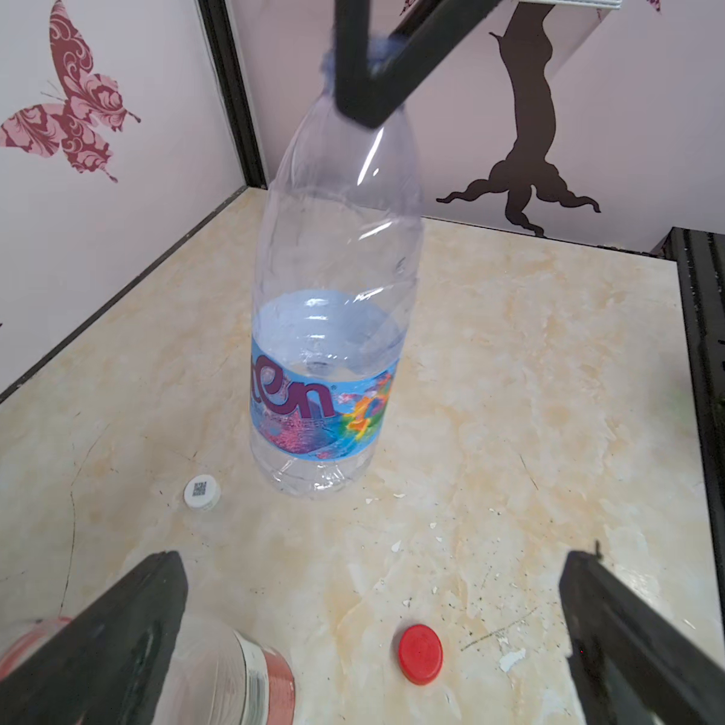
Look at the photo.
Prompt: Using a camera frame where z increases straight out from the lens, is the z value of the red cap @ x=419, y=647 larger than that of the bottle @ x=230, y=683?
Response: Yes

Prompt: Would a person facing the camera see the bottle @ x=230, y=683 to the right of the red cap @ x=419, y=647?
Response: Yes

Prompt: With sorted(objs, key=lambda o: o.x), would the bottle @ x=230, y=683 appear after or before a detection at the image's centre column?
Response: Before

